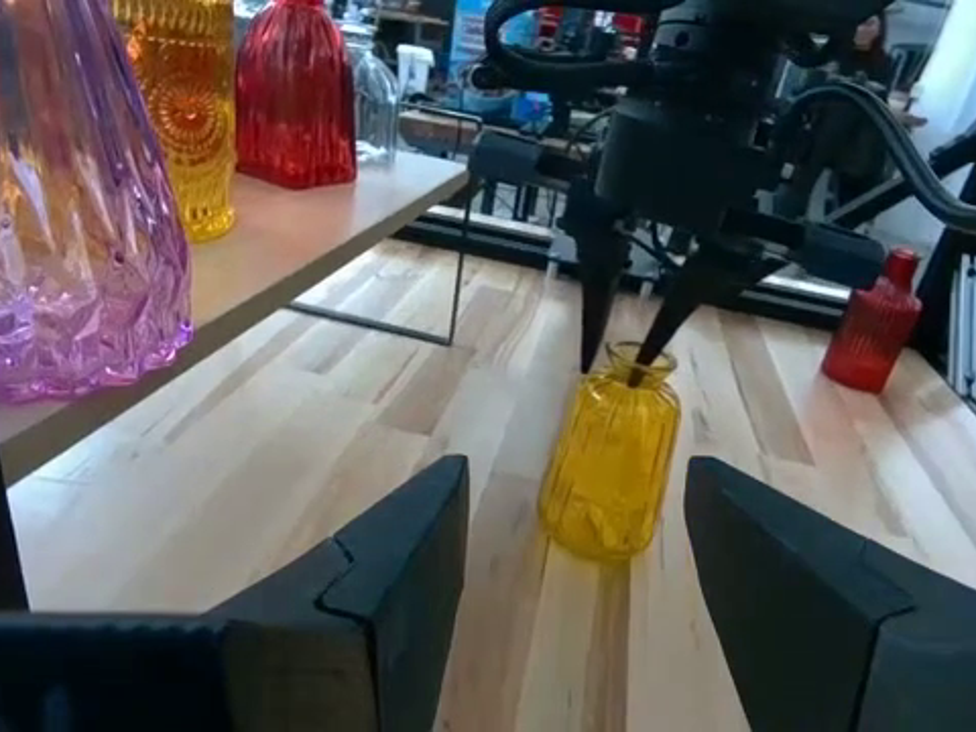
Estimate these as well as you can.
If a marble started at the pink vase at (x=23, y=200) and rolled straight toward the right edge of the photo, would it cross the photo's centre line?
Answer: yes
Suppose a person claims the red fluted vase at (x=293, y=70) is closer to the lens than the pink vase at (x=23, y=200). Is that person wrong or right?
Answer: wrong
